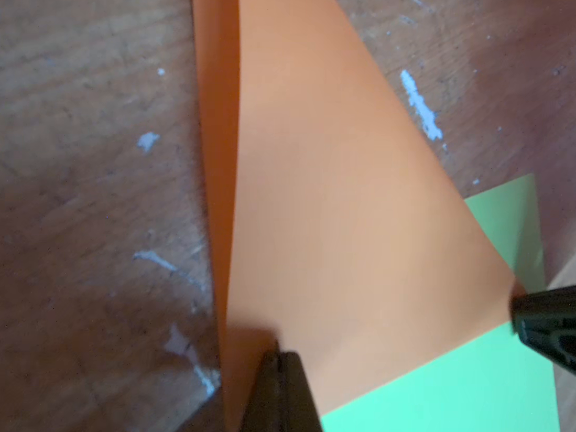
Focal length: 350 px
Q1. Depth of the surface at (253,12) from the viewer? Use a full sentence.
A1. From the viewpoint of this photo, the surface at (253,12) is 8.6 cm away.

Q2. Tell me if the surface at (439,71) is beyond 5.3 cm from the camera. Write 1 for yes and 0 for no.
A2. 1

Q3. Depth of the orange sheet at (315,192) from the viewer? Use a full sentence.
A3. Looking through the camera, the orange sheet at (315,192) is about 10.1 cm away.

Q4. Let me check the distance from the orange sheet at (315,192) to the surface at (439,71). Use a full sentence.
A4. The distance separating the orange sheet at (315,192) and the surface at (439,71) is roughly 6.8 cm.

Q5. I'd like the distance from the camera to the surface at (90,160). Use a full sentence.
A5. The depth of the surface at (90,160) is 7.5 cm.

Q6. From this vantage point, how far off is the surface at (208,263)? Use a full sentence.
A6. From where the picture was taken, the surface at (208,263) is about 9.0 cm away.

